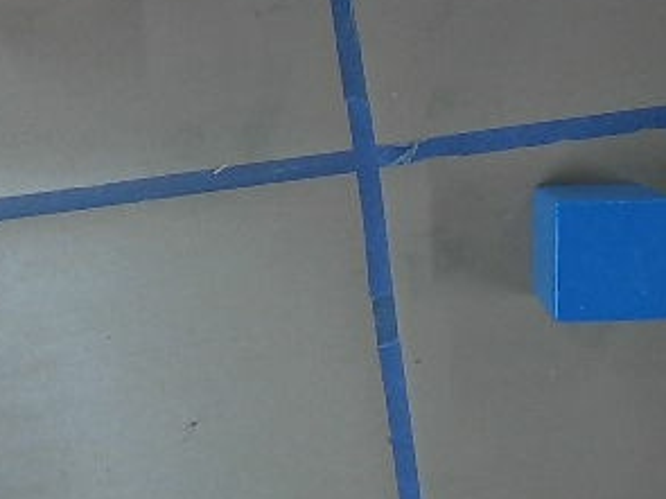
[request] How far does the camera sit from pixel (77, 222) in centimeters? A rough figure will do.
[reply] Approx. 47 cm
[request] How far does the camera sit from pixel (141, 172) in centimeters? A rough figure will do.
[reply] Approx. 46 cm
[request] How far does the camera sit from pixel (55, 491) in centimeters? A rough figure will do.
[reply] Approx. 49 cm
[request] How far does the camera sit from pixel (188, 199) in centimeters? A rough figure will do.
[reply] Approx. 46 cm
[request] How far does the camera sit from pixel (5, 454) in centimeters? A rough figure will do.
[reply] Approx. 49 cm
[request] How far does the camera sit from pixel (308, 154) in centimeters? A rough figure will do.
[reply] Approx. 46 cm
